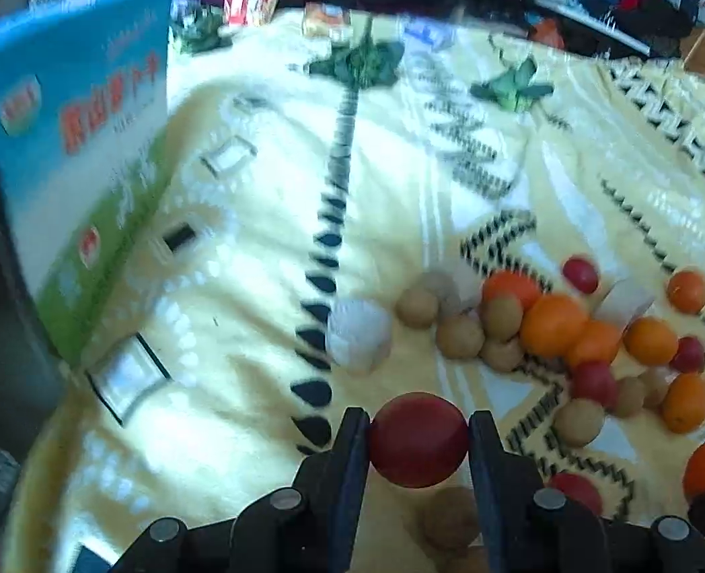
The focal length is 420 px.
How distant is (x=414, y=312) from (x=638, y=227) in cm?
29.0

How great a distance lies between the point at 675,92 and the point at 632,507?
95.4 centimetres

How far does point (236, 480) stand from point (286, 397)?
44 mm

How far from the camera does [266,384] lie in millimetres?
173

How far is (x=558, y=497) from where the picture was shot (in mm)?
67

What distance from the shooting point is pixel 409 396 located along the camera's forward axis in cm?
11.6

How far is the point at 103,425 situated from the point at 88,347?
4.7 cm

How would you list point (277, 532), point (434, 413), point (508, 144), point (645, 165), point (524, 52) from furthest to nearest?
1. point (524, 52)
2. point (645, 165)
3. point (508, 144)
4. point (434, 413)
5. point (277, 532)

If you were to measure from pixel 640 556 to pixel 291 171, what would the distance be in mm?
291

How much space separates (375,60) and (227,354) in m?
0.439

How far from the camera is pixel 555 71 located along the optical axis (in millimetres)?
807

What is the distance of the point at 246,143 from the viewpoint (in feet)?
1.021

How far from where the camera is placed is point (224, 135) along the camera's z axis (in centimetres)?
32.2

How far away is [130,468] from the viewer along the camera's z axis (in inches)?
5.45

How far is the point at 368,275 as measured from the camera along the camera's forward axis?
0.796ft

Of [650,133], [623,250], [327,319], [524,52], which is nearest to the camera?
[327,319]

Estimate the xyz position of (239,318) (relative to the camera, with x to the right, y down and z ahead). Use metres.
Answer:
(-0.055, 0.015, 0.197)

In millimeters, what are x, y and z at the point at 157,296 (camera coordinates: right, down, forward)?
(-102, 3, 198)

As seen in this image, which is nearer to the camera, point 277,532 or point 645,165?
point 277,532

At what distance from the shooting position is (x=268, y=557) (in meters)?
0.059

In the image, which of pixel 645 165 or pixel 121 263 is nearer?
pixel 121 263

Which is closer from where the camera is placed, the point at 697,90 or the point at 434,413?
the point at 434,413

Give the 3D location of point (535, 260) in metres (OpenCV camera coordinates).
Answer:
(0.124, -0.019, 0.265)
